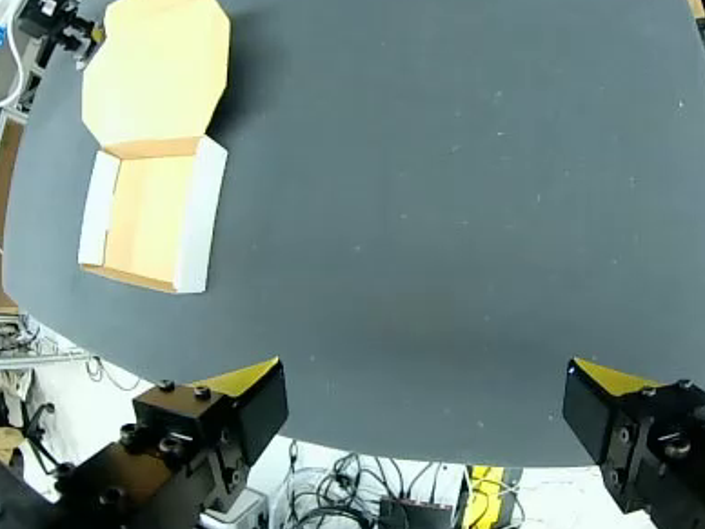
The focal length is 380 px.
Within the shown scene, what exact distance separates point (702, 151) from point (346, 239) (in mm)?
325

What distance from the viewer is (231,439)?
88 mm

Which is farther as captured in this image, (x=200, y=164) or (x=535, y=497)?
(x=535, y=497)

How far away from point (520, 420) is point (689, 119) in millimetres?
302

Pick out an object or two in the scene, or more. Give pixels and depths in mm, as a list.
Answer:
- box (155,153): 394 mm

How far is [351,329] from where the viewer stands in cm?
30.8

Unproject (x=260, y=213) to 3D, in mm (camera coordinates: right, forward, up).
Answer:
(-85, 344, 45)

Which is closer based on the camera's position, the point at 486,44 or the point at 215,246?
the point at 486,44

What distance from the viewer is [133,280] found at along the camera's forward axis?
0.358m

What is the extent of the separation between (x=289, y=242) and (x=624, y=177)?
0.939 ft

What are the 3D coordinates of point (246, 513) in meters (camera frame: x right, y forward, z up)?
(-0.363, 0.963, -0.754)

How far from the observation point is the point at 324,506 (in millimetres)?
974

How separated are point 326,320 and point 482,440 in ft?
0.524

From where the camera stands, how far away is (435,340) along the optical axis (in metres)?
0.286

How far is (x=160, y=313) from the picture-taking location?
381 mm

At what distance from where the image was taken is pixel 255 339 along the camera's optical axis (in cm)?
33.8

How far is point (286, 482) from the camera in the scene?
103.7cm
